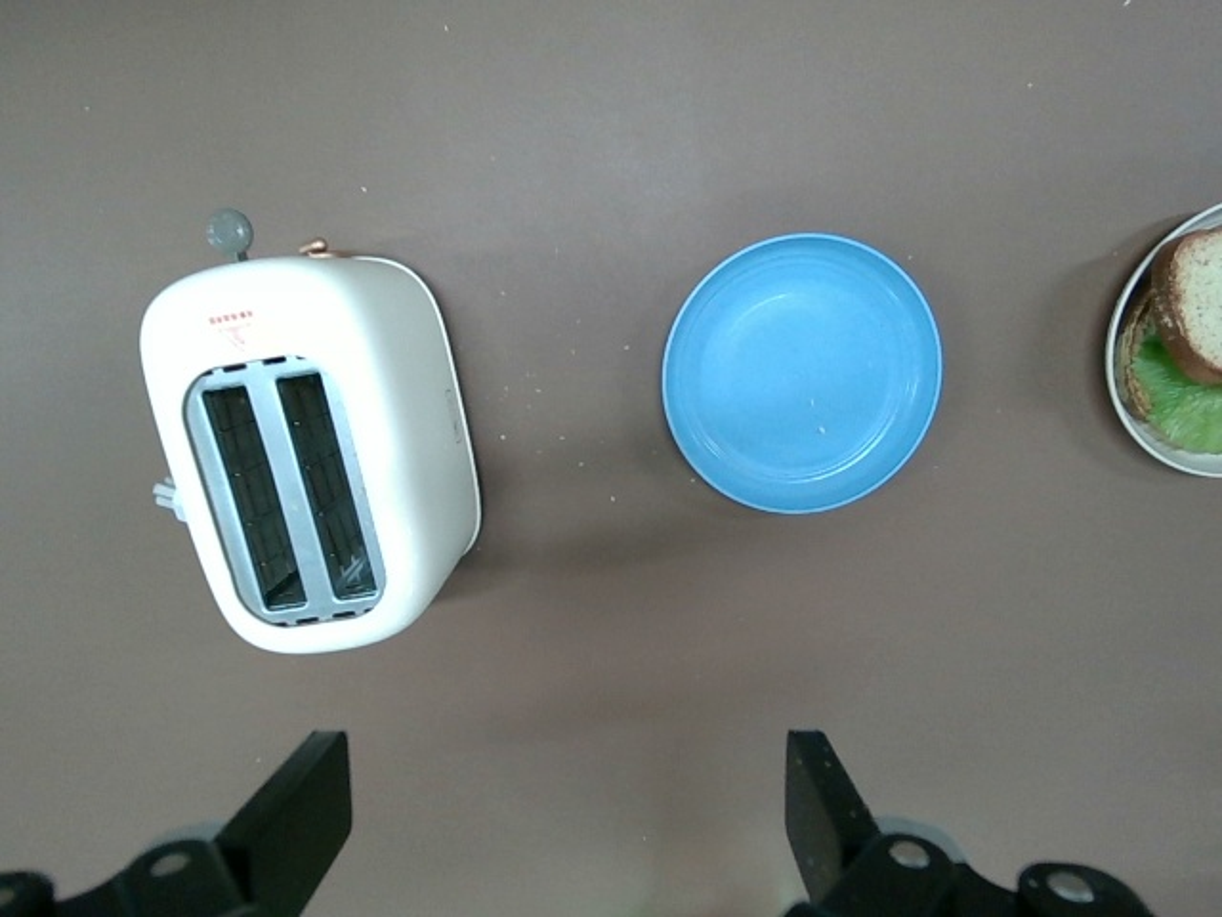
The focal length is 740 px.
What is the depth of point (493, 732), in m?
0.621
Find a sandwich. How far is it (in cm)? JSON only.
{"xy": [1194, 318], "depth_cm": 46.8}
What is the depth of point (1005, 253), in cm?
52.5
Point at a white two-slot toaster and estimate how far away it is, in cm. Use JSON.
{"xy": [314, 459], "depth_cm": 43.0}
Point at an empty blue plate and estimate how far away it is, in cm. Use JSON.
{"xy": [802, 373], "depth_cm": 54.2}
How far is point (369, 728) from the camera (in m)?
0.621
